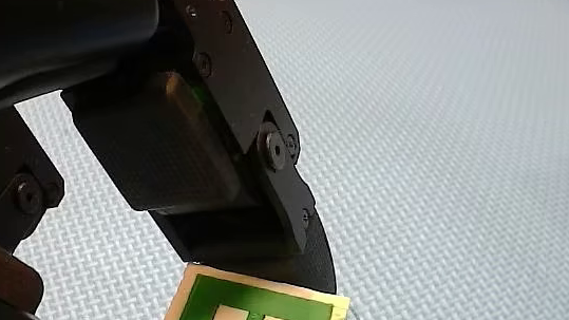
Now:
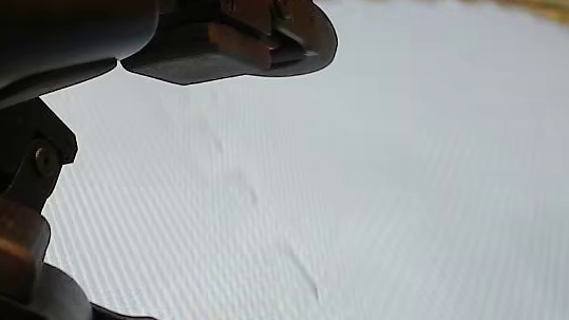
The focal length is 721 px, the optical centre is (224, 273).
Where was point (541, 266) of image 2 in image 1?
[559, 224]
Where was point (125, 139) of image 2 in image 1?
hidden
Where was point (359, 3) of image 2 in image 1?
out of view
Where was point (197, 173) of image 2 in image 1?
hidden
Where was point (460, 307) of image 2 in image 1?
[471, 266]
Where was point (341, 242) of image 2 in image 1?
[340, 204]
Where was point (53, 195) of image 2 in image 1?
hidden
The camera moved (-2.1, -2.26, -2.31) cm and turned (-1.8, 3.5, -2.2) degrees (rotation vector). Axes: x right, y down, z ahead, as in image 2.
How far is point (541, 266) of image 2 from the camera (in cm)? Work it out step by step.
In image 1: (559, 224)
Lens distortion: too large to triangulate
Depth by eye ≈ 31.9 cm
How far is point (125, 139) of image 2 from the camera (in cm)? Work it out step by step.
In image 1: hidden, so can't triangulate
Depth by eye ≈ 37.1 cm
